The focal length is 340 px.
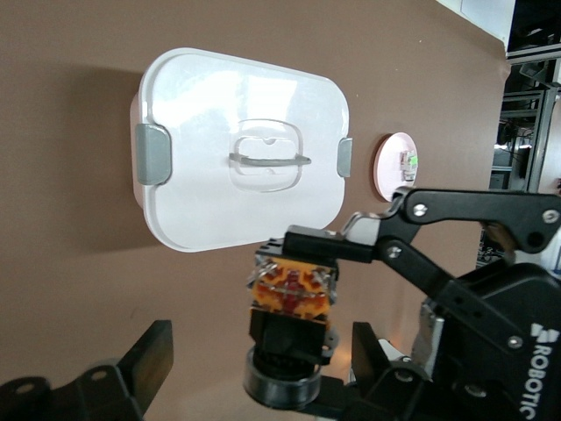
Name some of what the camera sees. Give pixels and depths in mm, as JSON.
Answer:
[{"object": "box", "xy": [241, 171], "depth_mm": 445}]

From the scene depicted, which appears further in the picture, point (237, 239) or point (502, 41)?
point (502, 41)

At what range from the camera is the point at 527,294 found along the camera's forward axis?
158 millimetres

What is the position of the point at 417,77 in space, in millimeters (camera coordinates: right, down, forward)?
(366, -371, 918)

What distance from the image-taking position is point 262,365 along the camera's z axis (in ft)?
0.562

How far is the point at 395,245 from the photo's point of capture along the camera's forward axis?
6.53 inches

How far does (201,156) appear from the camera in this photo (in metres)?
0.405

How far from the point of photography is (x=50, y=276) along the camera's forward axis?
46.0 centimetres

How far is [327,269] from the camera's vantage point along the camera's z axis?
0.534 feet

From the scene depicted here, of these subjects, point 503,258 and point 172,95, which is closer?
point 503,258

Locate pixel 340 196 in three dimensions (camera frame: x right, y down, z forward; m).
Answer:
(0.097, -0.029, 0.577)

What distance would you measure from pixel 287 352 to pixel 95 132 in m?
0.437

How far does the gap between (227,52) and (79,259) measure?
1.301 ft

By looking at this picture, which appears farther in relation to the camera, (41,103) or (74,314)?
(74,314)

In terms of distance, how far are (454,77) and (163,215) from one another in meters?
1.024

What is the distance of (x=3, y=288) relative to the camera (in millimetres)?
431

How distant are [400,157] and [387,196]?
110 millimetres

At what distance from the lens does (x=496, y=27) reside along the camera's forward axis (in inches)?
45.83
